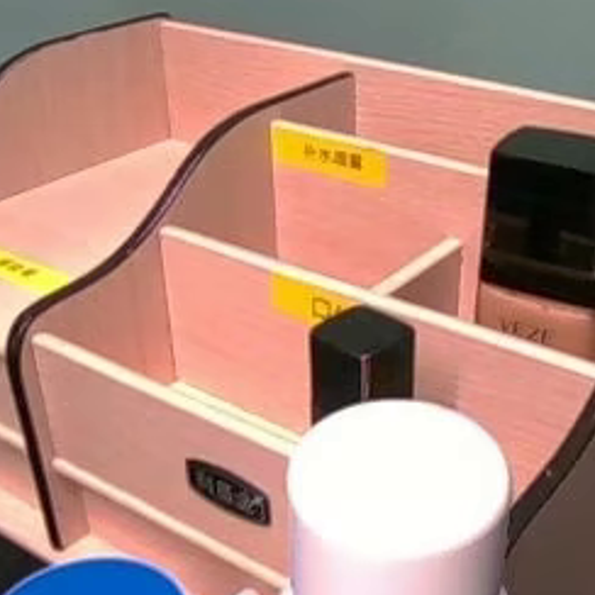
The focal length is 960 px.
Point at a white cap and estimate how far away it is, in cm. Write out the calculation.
Pixel: (398, 484)
Opposite edges: (293, 525), (505, 525)
Size in pixels = 505 - 293 = 212 px
Actual size: about 3.2 cm
Distance from the camera = focal length * actual size / size in pixels = 960 * 3.2 / 212 = 14.5 cm
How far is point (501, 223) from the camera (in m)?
0.271
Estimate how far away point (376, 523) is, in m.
0.142
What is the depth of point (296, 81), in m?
0.398
